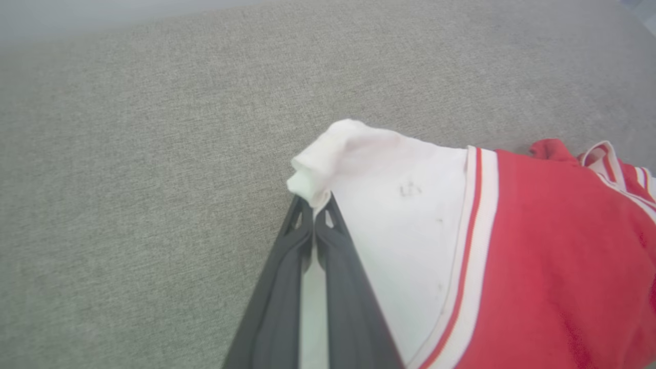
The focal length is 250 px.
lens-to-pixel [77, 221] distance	6.0 inches.
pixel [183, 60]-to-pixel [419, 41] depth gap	1.6 inches.
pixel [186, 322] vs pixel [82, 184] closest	Pixel [186, 322].
